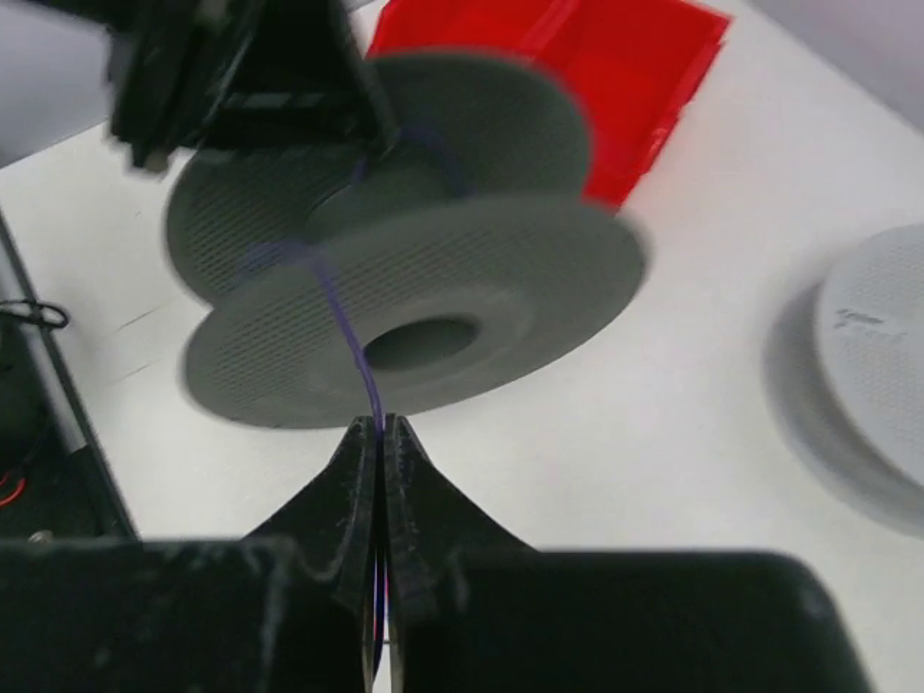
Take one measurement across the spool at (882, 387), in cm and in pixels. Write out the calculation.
Actual size ≈ 18.7 cm
Edge pixels: (882, 234), (882, 523)
Size in pixels = 523 - 234 = 289 px
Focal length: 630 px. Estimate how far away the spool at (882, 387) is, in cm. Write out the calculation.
Depth = focal length · actual size / size in pixels = 630 · 18.7 / 289 = 40.8 cm
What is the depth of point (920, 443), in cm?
35.1
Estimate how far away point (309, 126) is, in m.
0.200
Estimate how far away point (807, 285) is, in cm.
47.0
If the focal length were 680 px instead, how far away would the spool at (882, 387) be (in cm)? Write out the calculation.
Depth = focal length · actual size / size in pixels = 680 · 18.7 / 289 = 44.0 cm
